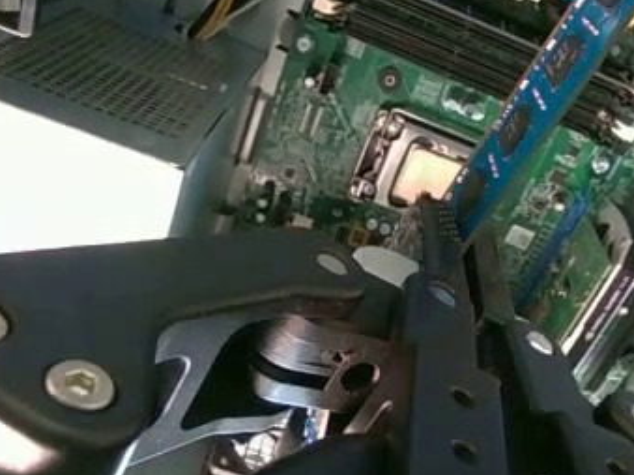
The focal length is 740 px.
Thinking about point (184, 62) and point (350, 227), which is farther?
point (350, 227)

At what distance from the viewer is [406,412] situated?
0.089 metres

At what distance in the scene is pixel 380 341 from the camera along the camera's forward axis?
11.9cm

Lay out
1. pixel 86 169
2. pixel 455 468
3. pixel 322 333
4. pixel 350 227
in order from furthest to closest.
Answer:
pixel 350 227 > pixel 86 169 > pixel 322 333 > pixel 455 468

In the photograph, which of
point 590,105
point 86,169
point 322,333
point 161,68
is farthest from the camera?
point 590,105

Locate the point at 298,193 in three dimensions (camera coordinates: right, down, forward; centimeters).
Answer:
(-0.9, -2.2, 39.0)

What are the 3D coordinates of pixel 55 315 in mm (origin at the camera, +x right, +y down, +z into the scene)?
(-29, 9, 86)

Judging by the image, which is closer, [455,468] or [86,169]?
[455,468]

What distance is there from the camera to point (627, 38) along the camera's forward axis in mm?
332

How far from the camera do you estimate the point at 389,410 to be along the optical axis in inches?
3.77

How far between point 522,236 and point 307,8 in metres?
0.157

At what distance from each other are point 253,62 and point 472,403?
27.8 cm

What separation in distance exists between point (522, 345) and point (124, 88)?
198 mm

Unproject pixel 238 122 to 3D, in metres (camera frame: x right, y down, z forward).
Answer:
(-0.037, -0.055, 0.369)

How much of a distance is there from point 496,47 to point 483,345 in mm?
239

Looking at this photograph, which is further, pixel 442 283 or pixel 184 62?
pixel 184 62

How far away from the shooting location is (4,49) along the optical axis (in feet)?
0.873

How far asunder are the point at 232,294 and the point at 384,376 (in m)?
0.025

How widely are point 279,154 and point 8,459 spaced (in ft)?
1.039

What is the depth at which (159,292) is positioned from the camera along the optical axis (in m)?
0.096

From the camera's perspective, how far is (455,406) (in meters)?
0.092

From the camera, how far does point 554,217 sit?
37.7cm

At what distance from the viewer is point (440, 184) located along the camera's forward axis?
1.217ft
